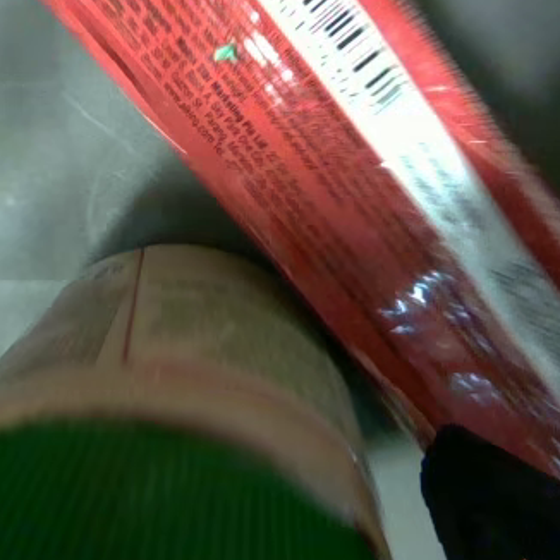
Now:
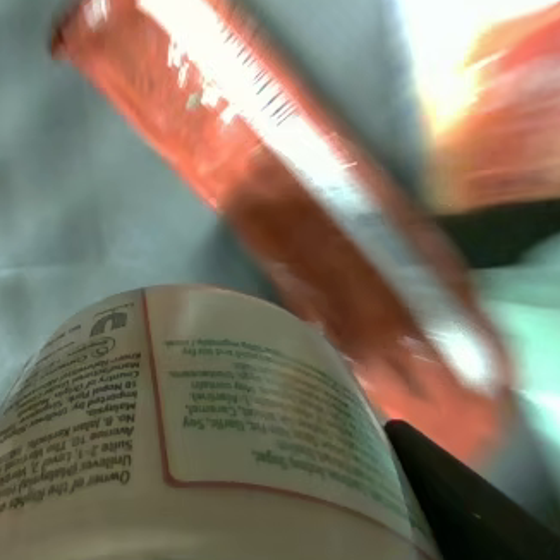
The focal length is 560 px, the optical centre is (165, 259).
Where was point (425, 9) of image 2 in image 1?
out of view
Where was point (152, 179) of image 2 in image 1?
[162, 158]
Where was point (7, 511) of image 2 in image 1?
on the gripper
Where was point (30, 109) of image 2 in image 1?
out of view
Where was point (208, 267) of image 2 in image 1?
hidden
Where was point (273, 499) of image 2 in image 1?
on the gripper
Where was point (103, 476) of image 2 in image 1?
on the gripper
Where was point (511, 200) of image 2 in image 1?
out of view
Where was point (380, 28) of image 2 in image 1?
out of view
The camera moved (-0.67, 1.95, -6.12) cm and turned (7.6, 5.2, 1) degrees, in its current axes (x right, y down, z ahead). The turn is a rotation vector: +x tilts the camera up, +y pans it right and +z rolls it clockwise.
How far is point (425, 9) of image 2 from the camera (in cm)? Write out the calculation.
Same point in image 1: out of view, so can't triangulate
Depth ≈ 14.5 cm
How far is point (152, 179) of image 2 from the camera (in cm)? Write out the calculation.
Same point in image 1: (162, 158)
Lens distortion: small
Without the rotation = (162, 158) rotated by (-7.6, -5.2, -1) degrees = (110, 234)
Disparity in y = 234 − 179 = 55 px
Pixels from centre = 234 − 259 = -25 px
Depth = (focal length × move down − pixels from centre × move ahead) / disparity = (560 × 1.95 − (-25) × (-6.12)) / 55 = (1092 − 153) / 55 = 939 / 55 = 17.1 cm
